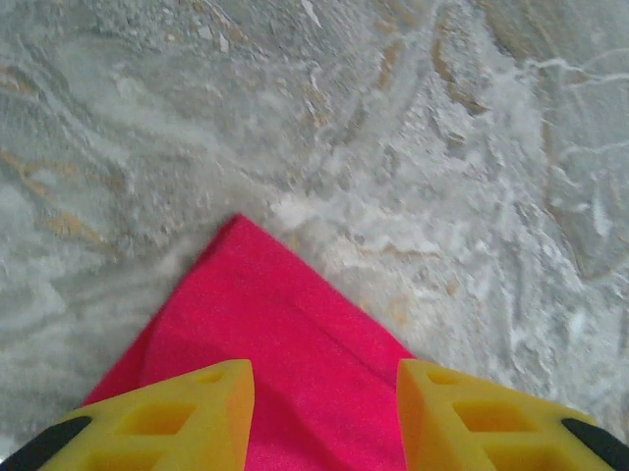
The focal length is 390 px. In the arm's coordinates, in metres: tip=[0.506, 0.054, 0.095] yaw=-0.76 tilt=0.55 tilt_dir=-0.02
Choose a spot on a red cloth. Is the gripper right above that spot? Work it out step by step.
Red cloth: at (250, 301)
Spot straight below the gripper: (254, 308)
Gap right in the image ≈ -0.001 m
Gap up in the image ≈ 0.003 m
Image right, in the arm's axes = (cos(yaw), sin(yaw)) = (cos(-0.76), sin(-0.76)) = (0.725, -0.689)
Image up, in the arm's axes = (-sin(yaw), cos(yaw)) = (0.689, 0.725)
Move = gap right · image right + gap up · image up = -0.001 · (0.725, -0.689) + 0.003 · (0.689, 0.725) = (0.001, 0.003) m
New position = tip + move = (0.506, 0.054) + (0.001, 0.003) = (0.507, 0.057) m
Length of the move = √(0.001² + 0.003²) = 0.003 m
Lined up (within 0.02 m)? 0.003 < 0.02, so yes
